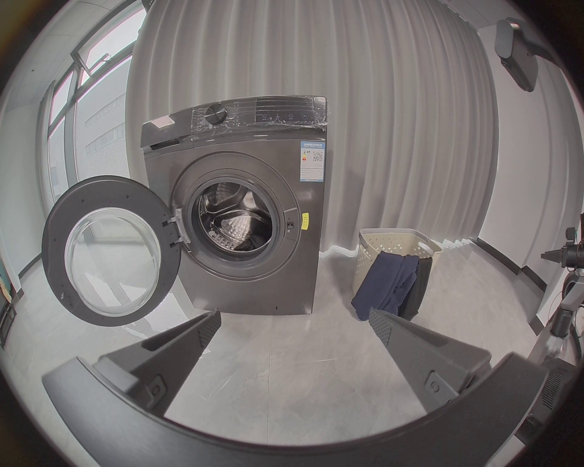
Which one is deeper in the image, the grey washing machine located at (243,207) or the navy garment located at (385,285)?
grey washing machine
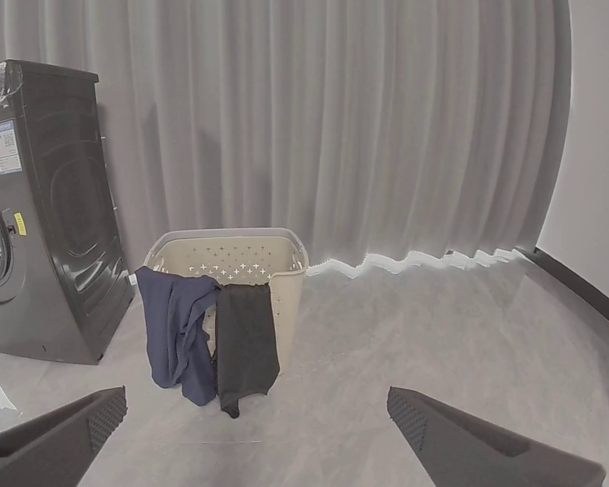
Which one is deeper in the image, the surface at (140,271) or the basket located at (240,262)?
basket located at (240,262)
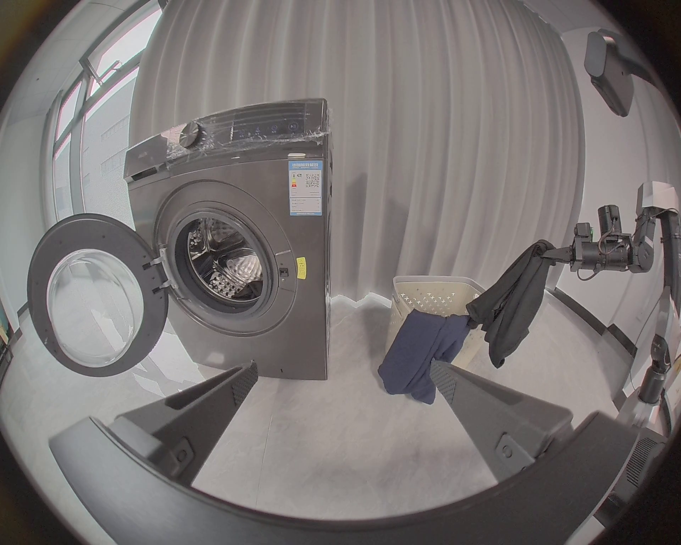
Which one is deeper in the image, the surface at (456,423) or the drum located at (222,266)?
drum located at (222,266)
